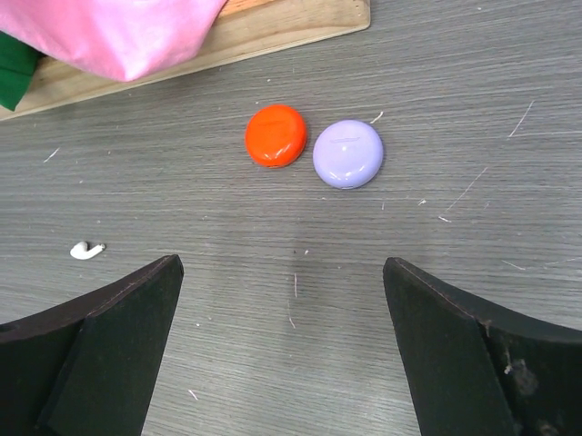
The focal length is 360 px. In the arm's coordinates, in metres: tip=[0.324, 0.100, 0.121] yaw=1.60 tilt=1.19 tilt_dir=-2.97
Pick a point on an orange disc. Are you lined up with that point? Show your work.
Orange disc: pixel (275, 136)
Going straight down, the gripper lands at: (336, 289)
Error right in the image ≈ -0.034 m
Error up in the image ≈ 0.111 m
Image right, in the arm's axes = (cos(yaw), sin(yaw)) = (cos(1.60), sin(1.60)) = (-0.029, 1.000)
Image up, in the arm's axes = (-sin(yaw), cos(yaw)) = (-1.000, -0.029)
Move = error right × image right + error up × image up = -0.034 × (-0.029, 1.000) + 0.111 × (-1.000, -0.029) = (-0.110, -0.037) m
Goal = tip + move = (0.324, 0.100) + (-0.110, -0.037) = (0.214, 0.063) m
Length of the move = √((-0.110)² + (-0.037)²) = 0.116 m
Lined up (within 0.02 m)? 0.116 ≥ 0.02, so no
